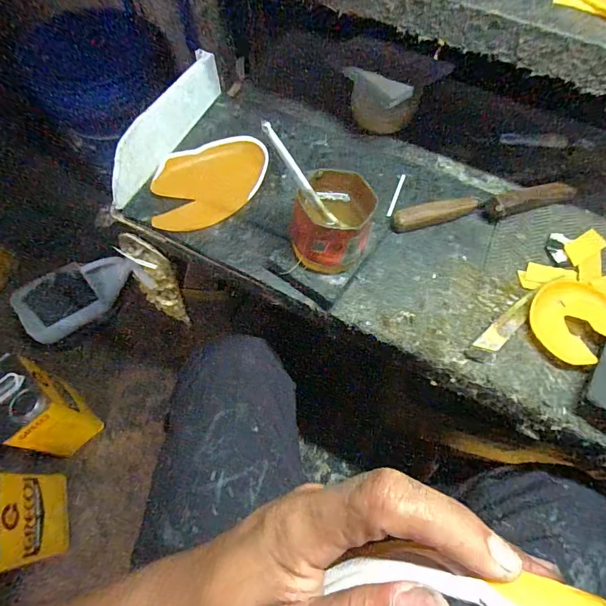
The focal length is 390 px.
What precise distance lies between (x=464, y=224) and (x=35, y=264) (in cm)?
84.4

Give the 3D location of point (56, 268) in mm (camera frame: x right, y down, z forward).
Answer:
(-552, -77, 883)

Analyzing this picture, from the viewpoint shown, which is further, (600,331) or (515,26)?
(600,331)

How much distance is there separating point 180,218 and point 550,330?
0.422 metres

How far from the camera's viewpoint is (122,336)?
1.065 m

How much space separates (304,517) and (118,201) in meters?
0.439

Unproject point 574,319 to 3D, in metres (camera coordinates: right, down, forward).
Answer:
(0.285, 0.017, 0.413)

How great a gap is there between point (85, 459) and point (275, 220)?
2.687ft

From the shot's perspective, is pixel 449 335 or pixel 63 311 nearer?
pixel 449 335

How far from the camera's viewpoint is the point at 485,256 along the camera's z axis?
464mm

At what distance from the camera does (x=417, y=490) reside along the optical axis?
0.136m

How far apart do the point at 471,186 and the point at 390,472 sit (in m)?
0.467

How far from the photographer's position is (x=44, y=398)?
0.757 metres

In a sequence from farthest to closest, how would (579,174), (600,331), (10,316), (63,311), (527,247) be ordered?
(63,311) → (10,316) → (579,174) → (527,247) → (600,331)

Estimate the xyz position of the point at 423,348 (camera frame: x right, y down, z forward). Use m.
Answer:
(0.128, 0.048, 0.415)

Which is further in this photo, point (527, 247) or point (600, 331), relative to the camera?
point (527, 247)

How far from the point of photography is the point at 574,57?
13.62 inches

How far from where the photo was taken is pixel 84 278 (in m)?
0.911

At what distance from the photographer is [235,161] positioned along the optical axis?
48.5cm

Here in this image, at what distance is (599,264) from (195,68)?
54.5 cm

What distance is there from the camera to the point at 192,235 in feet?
1.497

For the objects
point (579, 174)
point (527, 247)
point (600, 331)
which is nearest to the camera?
point (600, 331)

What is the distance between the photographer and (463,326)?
16.61 inches
